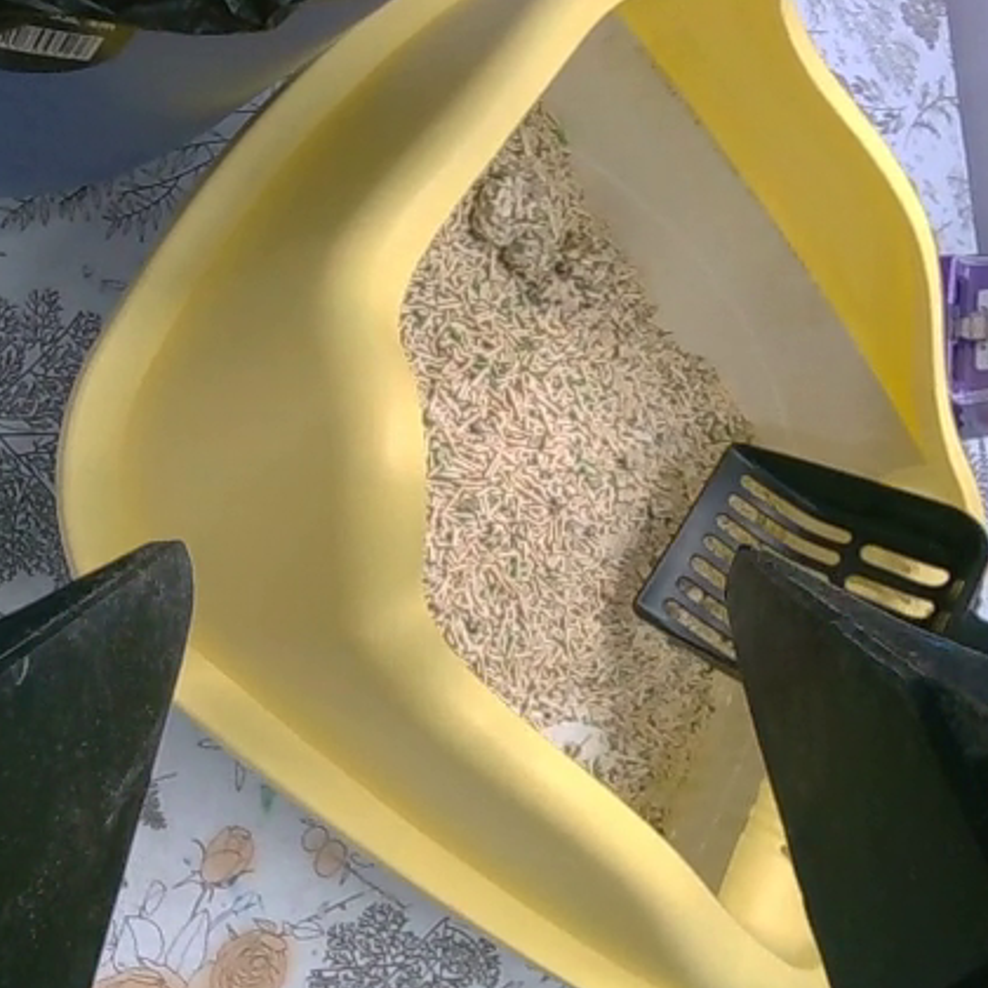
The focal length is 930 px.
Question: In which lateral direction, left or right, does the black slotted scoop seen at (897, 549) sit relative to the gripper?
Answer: right

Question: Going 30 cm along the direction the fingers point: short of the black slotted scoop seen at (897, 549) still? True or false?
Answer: false

